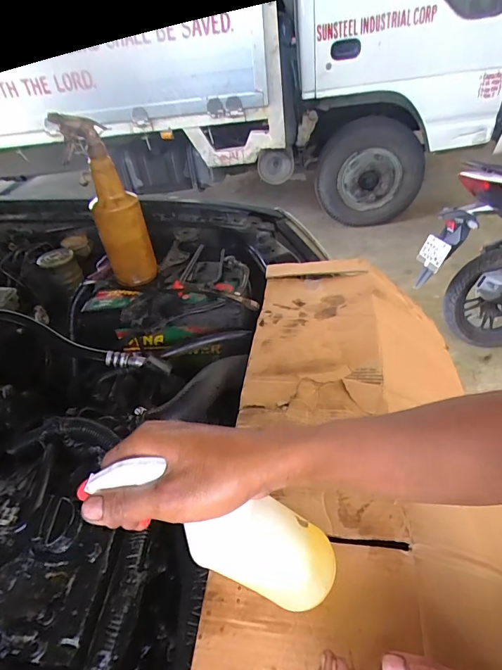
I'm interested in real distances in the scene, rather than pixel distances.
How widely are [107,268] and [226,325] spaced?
275mm

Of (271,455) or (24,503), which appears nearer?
(271,455)

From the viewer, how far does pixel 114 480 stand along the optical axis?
11.21 inches

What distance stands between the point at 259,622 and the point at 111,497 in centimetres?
19.5

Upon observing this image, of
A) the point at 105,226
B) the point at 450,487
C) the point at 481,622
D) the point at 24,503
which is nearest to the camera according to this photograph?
the point at 450,487

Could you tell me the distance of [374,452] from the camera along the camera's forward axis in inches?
11.81

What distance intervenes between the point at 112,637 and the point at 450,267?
105.16 inches

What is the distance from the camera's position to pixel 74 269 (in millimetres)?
868

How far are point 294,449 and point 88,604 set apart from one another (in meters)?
0.298

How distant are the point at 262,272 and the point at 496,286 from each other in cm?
144.7

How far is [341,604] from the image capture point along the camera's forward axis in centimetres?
35.9

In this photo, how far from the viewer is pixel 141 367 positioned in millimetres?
619

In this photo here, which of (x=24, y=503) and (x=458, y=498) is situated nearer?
(x=458, y=498)

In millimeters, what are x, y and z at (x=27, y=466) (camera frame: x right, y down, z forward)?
(-318, 187, 559)

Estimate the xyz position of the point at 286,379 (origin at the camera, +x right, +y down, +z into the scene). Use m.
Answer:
(0.051, 0.064, 0.567)

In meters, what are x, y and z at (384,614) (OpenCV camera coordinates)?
(0.120, 0.250, 0.353)

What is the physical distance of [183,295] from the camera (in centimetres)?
71.8

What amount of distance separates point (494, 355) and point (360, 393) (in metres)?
1.868

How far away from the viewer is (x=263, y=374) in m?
0.572

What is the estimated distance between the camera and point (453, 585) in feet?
1.232

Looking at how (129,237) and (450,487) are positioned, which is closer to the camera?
(450,487)

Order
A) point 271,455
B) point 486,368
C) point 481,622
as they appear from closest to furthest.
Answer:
point 271,455 < point 481,622 < point 486,368

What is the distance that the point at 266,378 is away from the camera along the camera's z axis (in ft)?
1.855
